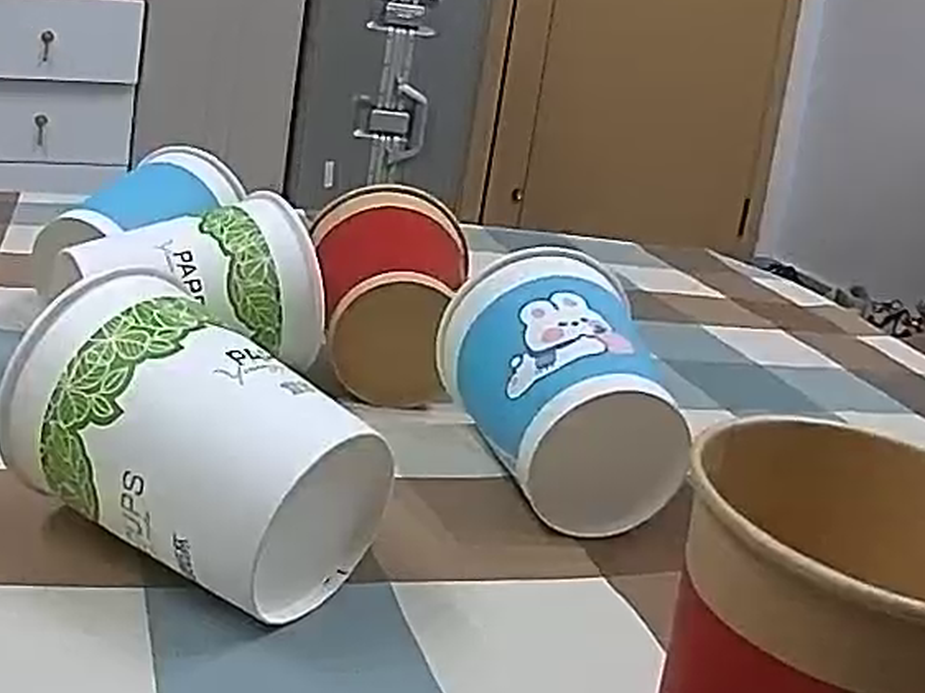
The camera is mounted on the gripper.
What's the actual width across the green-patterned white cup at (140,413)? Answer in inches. 2.6
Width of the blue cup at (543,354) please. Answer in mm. 65
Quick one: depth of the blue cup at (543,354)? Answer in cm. 35.2
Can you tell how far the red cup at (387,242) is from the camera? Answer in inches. 18.0
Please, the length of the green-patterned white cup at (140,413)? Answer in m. 0.116
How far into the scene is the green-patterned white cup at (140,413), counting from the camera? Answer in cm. 26.6
